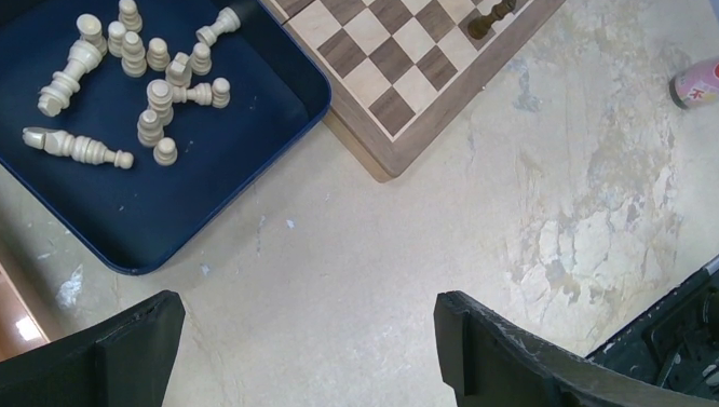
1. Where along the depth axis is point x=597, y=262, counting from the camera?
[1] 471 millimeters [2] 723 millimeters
[1] 471 millimeters
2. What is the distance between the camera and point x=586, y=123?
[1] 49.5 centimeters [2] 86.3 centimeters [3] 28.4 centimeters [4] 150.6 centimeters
[1] 49.5 centimeters
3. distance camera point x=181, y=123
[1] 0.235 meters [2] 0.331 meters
[2] 0.331 meters
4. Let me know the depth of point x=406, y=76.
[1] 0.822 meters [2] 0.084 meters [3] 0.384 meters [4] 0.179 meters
[3] 0.384 meters
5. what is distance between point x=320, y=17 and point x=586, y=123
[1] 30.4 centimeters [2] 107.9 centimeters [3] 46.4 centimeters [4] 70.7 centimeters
[1] 30.4 centimeters
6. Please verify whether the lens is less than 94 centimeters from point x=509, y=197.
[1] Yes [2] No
[1] Yes
